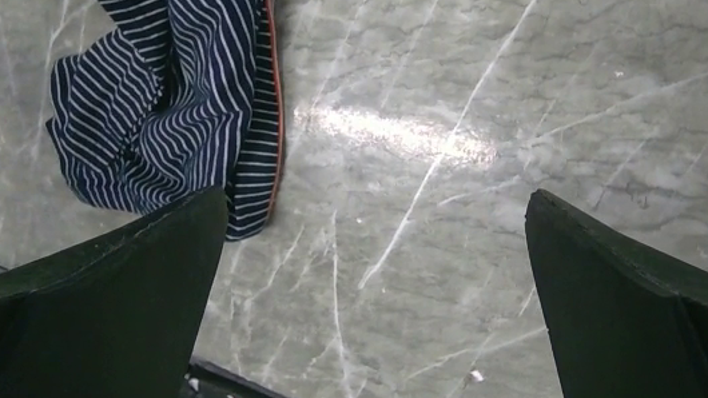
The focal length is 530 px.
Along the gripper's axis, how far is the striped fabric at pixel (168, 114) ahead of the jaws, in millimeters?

129 millimeters.

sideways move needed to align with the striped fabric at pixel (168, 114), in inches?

Left 5.1 inches.

